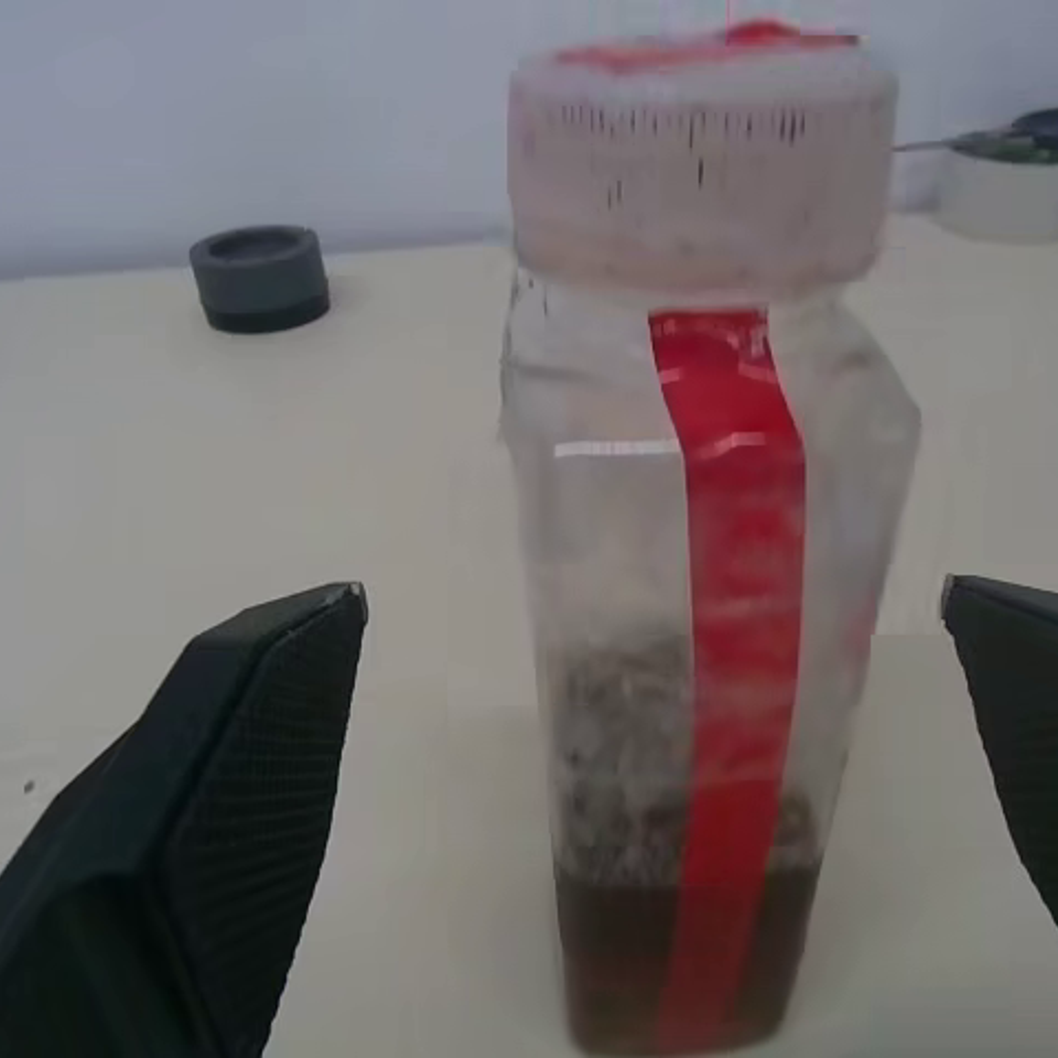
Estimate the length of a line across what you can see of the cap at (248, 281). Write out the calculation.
Actual size ≈ 6.0 cm
Edges: (199, 292), (322, 267)
Size in pixels = √((322 - 199)² + (292 - 267)²) = 126 px
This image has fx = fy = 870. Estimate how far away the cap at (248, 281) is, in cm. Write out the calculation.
Depth = focal length · actual size / size in pixels = 870 · 6.0 / 126 = 41.4 cm
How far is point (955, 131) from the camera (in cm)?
53.7
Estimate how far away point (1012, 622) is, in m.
0.088
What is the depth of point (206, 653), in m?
0.075
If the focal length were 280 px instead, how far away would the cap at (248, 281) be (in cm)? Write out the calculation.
Depth = focal length · actual size / size in pixels = 280 · 6.0 / 126 = 13.3 cm
